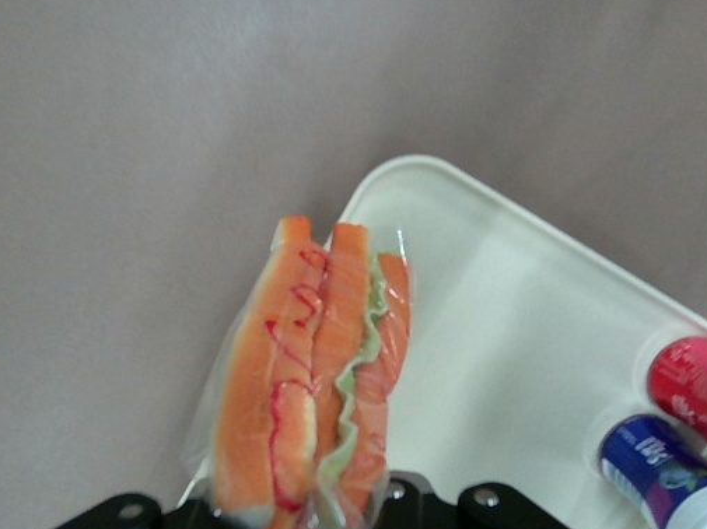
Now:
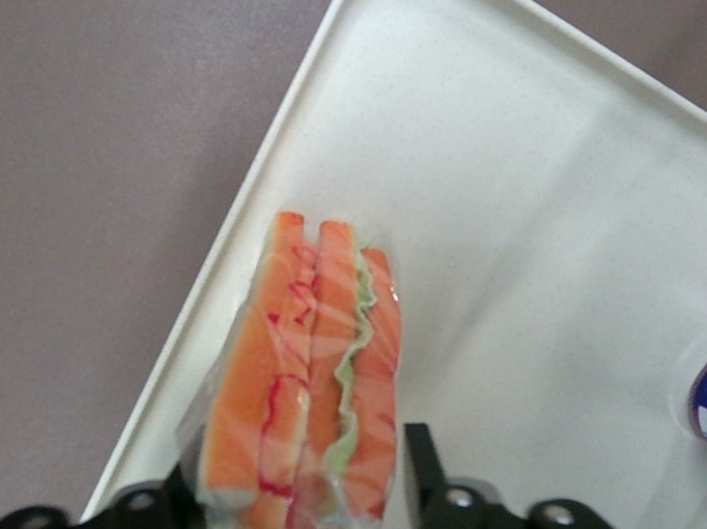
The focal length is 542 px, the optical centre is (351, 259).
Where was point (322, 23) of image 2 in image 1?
[347, 202]
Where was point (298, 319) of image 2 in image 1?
moved
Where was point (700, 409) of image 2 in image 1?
[604, 460]
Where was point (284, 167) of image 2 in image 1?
hidden
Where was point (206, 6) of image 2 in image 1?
[266, 185]
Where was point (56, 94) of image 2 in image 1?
[159, 243]
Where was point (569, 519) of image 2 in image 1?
on the gripper
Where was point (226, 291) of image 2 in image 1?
hidden
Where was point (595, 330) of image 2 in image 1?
[532, 404]
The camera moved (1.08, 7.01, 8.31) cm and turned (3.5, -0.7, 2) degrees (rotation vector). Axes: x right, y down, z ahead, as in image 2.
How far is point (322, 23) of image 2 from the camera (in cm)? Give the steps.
Match in image 1: (347, 202)
Lens distortion: small
Without the rotation = (347, 202) rotated by (-3.5, 0.7, -2) degrees = (352, 235)
Disparity in y = 235 - 23 = 212 px
Pixels from centre = 235 - 259 = -24 px
Depth = (focal length · move down - pixels from centre · move ahead) / disparity = (542 · 7.01 - (-24) · 8.31) / 212 = (3799.42 - (-199.44)) / 212 = 3998.86 / 212 = 18.9 cm
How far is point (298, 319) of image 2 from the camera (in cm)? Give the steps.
Match in image 1: it moved, so can't triangulate
Estimated depth ≈ 14.7 cm
